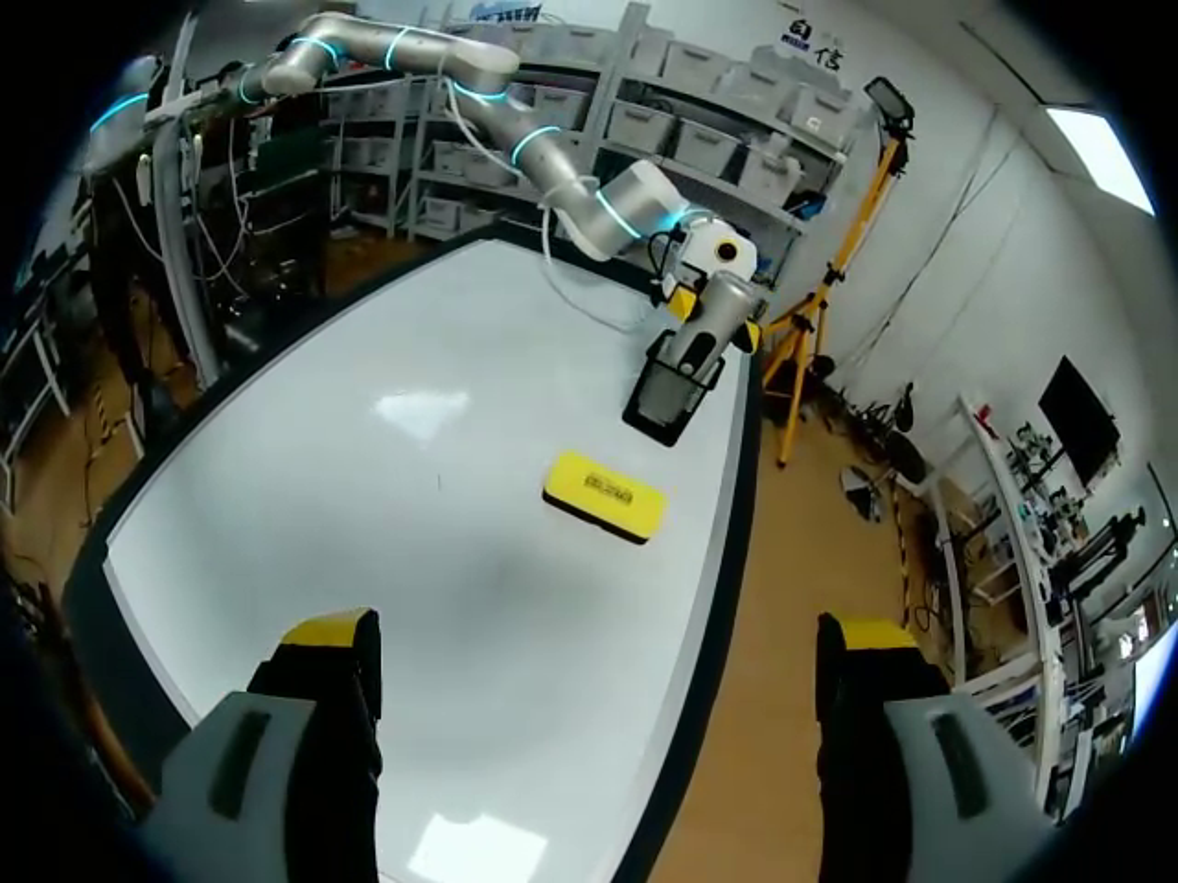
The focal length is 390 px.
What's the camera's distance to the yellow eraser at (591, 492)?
34.4 centimetres from the camera.
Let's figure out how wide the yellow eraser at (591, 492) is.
About 5.2 centimetres, judging by the image.
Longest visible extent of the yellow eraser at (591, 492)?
10.7 centimetres, roughly.
